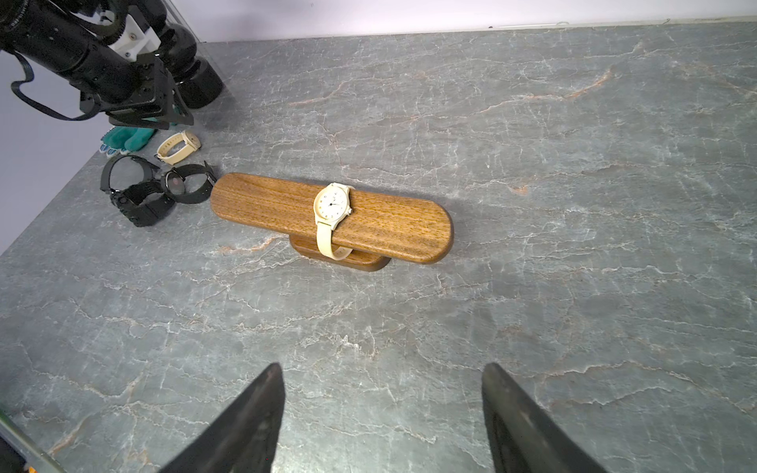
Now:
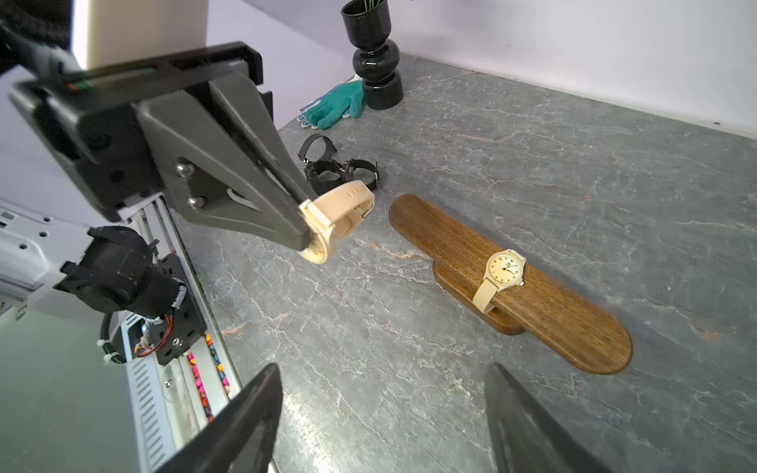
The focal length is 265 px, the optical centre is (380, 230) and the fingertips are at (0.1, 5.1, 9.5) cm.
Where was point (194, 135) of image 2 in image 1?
out of view
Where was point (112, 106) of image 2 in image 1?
out of view
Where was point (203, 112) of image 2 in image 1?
out of view
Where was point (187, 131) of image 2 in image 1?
out of view
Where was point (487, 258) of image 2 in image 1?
[313, 202]
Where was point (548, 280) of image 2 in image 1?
[373, 196]
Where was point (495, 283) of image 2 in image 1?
[327, 223]
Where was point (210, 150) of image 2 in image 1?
out of view
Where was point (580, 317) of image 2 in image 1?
[406, 216]
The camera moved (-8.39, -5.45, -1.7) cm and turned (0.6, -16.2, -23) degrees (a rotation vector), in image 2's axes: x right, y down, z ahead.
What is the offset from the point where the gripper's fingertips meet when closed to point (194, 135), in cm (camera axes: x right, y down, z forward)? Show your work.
Match in image 1: out of view, so can't triangulate
Depth ~ 10.6 cm
Right of the camera ~ -7.5 cm
Down from the camera ~ -3.5 cm
From the fingertips = (right, down, depth) - fingertips = (-7.5, -3.5, 10.6) - (0.1, 5.1, 9.5) = (-7.6, -8.6, 1.1) cm
Between the fingers? no
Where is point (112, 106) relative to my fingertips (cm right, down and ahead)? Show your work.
Match in image 1: out of view, so can't triangulate
Depth ~ 9.7 cm
Right of the camera ~ -9.8 cm
Down from the camera ~ -4.2 cm
From the fingertips = (right, down, depth) - fingertips = (-9.8, -4.2, 9.7) - (0.1, 5.1, 9.5) = (-9.9, -9.3, 0.2) cm
Between the fingers? no
